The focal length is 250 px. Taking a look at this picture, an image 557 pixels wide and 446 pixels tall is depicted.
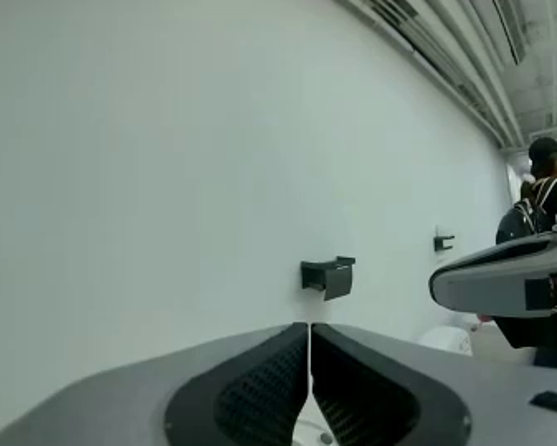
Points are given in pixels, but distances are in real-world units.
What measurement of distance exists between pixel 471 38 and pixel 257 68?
1.68m

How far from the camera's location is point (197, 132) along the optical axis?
0.67 m

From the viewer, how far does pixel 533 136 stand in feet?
9.65

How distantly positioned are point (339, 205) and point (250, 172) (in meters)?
0.40

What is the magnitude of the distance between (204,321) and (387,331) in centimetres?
90.3

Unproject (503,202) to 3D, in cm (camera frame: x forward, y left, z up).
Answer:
(324.8, -377.3, 28.5)

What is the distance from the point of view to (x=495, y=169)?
303.1 centimetres

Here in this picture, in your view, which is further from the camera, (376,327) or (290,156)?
(376,327)

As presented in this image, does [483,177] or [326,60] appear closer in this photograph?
[326,60]

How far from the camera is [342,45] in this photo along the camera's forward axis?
106.8cm

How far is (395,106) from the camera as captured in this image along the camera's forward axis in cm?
130.3

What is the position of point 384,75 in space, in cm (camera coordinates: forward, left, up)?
(126.7, -62.6, 89.1)

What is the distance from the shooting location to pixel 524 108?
2.49m

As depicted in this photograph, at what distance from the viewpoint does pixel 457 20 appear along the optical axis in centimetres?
106.9

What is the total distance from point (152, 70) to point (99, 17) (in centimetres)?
24.1

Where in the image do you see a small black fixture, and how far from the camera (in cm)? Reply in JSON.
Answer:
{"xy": [328, 275], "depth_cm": 77.6}

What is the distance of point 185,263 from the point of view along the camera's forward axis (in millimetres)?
647

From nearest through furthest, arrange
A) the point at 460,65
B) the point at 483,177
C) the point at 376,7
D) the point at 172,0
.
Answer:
1. the point at 172,0
2. the point at 376,7
3. the point at 460,65
4. the point at 483,177
